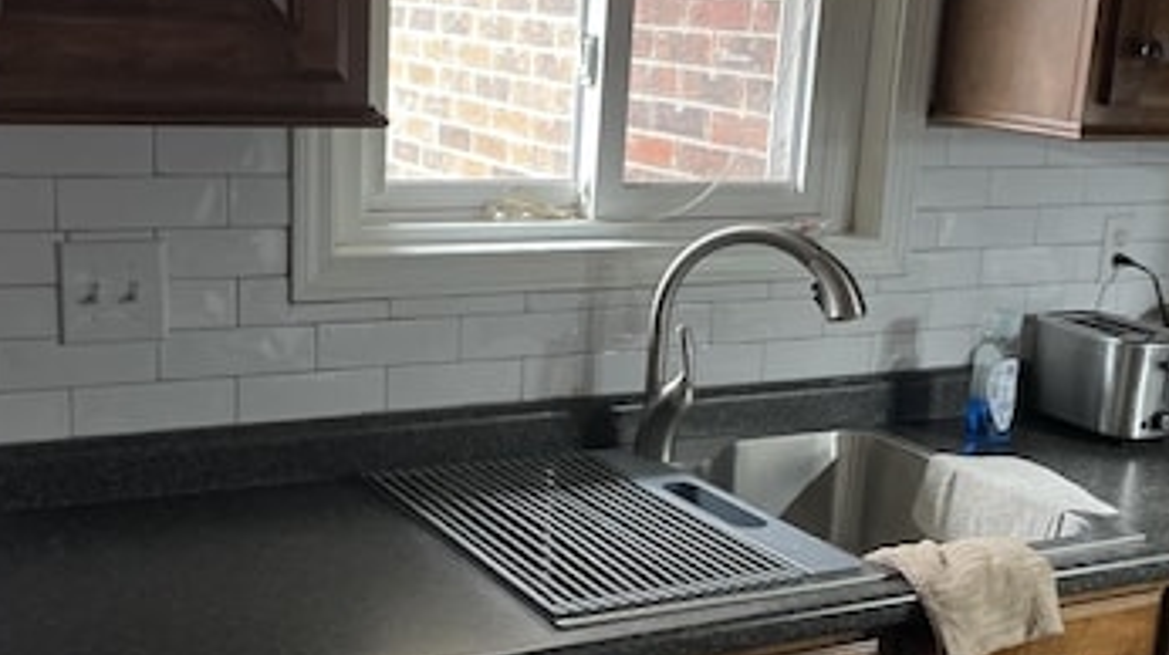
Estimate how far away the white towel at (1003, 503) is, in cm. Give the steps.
Edge pixels: (913, 508), (1119, 514)
Physical size ≈ 27.5 cm
Size in the image = sqrt((1119 - 913)^2 + (514 - 508)^2) = 206 px
Focal length ≈ 1750 px
Distance from the camera = focal length * physical size / size in the image = 1750 * 27.5 / 206 = 233.6 cm
